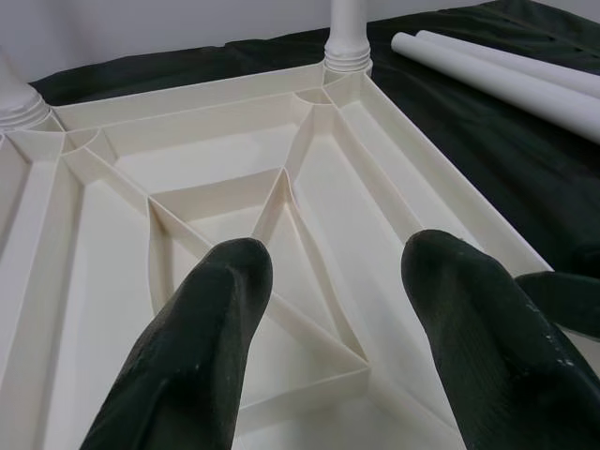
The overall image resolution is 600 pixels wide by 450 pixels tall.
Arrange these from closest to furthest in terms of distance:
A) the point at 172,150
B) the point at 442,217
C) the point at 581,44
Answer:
the point at 442,217, the point at 172,150, the point at 581,44

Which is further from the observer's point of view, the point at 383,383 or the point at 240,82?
the point at 240,82

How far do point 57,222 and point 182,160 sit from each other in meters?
0.10

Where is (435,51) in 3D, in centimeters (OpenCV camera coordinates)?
(14.5, -19.0, 41.6)

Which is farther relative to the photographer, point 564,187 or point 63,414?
point 564,187

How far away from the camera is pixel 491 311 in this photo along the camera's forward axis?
65 millimetres

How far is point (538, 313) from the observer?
0.208ft

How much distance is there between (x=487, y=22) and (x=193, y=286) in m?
0.64

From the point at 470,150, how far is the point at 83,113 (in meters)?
0.31

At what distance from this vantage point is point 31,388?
6.28 inches

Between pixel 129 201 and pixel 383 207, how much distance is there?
167mm

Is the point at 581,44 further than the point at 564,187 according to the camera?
Yes

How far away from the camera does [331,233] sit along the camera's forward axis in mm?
231

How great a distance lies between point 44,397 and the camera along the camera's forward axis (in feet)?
0.53

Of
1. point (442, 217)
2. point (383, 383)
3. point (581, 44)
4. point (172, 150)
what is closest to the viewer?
point (383, 383)

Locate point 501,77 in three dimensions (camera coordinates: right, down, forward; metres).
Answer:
(0.188, -0.140, 0.360)

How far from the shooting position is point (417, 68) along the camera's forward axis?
44.7cm

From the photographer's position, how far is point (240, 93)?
31.6 cm

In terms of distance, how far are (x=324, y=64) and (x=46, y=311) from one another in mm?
276

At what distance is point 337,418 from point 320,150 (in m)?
0.20

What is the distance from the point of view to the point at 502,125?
0.34 m

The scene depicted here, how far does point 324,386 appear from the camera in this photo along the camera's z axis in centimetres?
15.2

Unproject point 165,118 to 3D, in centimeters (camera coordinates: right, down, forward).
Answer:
(-10.7, -8.3, 29.7)
